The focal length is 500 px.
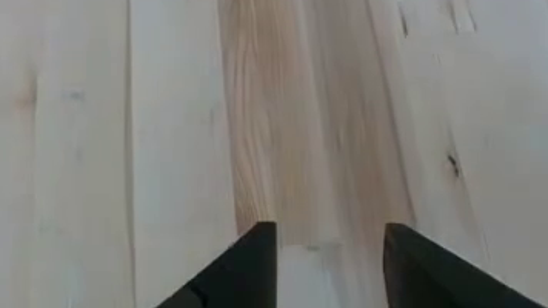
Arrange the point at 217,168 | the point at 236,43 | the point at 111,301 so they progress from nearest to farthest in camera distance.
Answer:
the point at 111,301 → the point at 217,168 → the point at 236,43

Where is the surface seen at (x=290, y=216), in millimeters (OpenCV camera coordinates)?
(7, 27, 218)

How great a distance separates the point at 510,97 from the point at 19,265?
0.235 metres

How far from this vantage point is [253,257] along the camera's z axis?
0.281 ft

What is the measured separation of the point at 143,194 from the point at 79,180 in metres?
0.029

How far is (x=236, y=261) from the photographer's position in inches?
3.33

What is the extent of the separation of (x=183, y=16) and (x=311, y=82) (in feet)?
0.238

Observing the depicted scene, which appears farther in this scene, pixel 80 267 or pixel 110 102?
pixel 110 102

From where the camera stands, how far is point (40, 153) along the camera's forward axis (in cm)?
22.4

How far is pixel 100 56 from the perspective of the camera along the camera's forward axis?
241 millimetres

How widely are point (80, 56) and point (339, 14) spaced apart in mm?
129

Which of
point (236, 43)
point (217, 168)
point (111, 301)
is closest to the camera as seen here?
point (111, 301)

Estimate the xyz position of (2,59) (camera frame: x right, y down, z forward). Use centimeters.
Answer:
(-12.9, -4.5, 23.9)

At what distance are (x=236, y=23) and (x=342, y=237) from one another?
11.7 cm

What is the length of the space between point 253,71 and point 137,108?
0.057m

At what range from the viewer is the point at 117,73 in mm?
239

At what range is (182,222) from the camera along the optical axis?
21.5cm

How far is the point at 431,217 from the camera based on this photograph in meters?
0.220

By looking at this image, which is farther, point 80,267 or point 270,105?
point 270,105

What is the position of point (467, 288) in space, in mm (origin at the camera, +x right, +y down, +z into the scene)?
(28, 20, 73)

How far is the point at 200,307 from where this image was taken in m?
0.068

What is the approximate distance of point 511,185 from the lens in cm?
22.6
